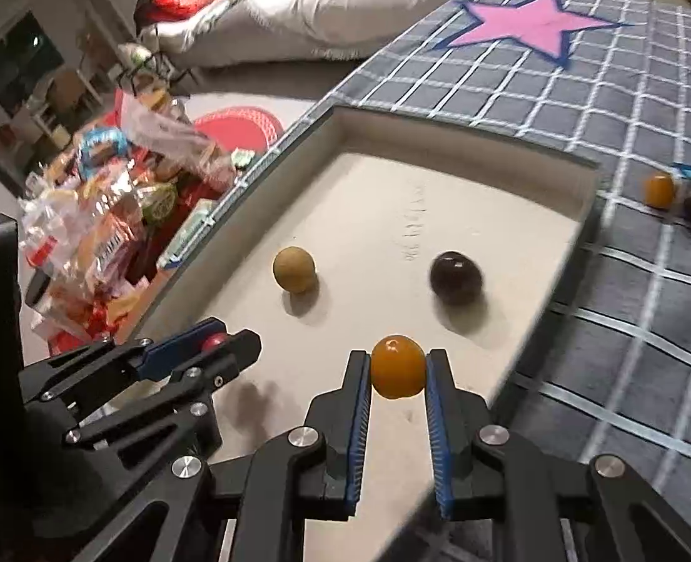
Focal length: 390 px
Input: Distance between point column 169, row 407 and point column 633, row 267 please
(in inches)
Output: 9.1 inches
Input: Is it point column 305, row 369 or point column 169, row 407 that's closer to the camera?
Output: Point column 169, row 407
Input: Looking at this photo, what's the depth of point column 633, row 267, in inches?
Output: 6.4 inches
